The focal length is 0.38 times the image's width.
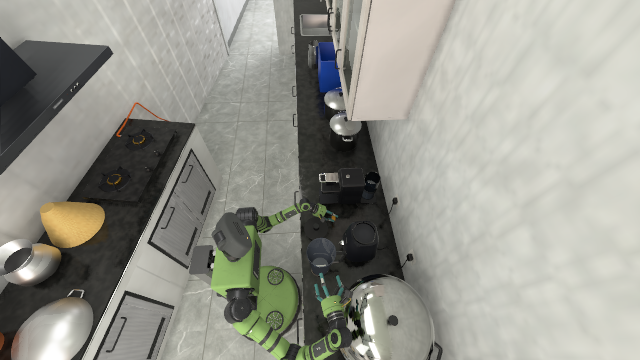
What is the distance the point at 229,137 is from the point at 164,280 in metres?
1.873

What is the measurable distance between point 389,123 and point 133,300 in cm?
201.9

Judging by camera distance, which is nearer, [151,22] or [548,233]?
[548,233]

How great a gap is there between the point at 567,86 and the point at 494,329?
727 mm

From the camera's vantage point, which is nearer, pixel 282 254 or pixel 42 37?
pixel 42 37

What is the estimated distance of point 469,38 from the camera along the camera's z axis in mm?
875

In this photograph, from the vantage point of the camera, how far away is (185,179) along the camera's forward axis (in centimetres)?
215.7

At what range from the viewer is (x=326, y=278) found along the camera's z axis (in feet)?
5.119

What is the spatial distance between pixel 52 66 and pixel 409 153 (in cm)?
196.2

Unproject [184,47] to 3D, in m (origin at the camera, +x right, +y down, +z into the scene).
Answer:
(-1.615, -1.579, 3.072)

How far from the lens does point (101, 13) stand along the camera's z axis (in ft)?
6.438

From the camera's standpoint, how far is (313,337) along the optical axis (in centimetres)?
139.0

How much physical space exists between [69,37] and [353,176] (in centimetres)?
213.0

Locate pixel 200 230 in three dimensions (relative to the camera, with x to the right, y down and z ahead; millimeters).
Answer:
(-1157, 489, 2495)

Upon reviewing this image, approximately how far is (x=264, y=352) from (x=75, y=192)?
184.7cm

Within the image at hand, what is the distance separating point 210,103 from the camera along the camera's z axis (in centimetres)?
366.1

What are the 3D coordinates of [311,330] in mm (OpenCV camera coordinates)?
(-46, 822, 1408)

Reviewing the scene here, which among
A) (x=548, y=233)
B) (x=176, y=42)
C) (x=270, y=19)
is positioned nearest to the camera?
(x=548, y=233)

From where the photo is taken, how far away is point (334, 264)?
1.608m

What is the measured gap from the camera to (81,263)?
1.573m

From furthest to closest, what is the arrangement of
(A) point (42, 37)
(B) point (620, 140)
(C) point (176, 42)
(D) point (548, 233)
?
1. (C) point (176, 42)
2. (A) point (42, 37)
3. (D) point (548, 233)
4. (B) point (620, 140)

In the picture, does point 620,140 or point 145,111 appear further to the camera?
point 145,111

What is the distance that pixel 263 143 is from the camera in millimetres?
3273
